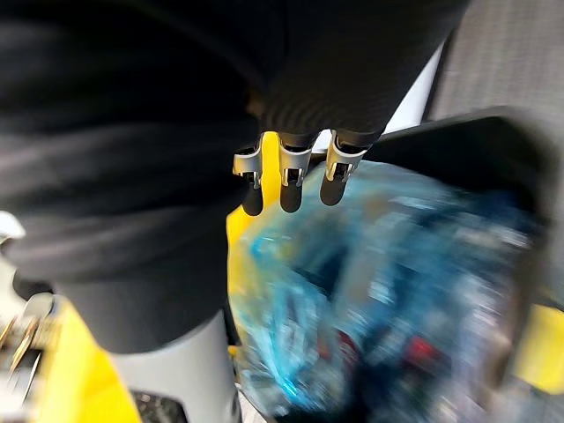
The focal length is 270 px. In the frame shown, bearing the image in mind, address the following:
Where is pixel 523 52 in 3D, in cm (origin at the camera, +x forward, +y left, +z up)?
(54.9, -53.2, 36.2)

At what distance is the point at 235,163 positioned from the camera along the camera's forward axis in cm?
14.6

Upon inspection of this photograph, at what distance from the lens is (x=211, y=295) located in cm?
6.3

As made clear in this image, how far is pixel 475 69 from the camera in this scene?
2.030 ft

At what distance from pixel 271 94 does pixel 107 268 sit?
0.056 meters

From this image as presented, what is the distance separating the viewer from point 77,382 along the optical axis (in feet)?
0.652

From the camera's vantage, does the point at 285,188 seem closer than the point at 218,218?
No

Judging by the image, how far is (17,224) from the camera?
1.80 inches

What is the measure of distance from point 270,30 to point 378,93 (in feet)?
0.127

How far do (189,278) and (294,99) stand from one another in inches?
2.19

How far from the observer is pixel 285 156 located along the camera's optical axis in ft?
0.450

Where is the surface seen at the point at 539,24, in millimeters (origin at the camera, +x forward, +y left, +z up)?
(537, -567, 422)

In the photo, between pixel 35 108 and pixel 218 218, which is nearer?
pixel 35 108

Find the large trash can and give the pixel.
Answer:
[493,132]

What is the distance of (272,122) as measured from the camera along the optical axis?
8.4cm

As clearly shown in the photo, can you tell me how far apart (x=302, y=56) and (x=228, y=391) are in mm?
84

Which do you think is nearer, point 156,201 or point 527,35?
point 156,201

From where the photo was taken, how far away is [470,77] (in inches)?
24.56
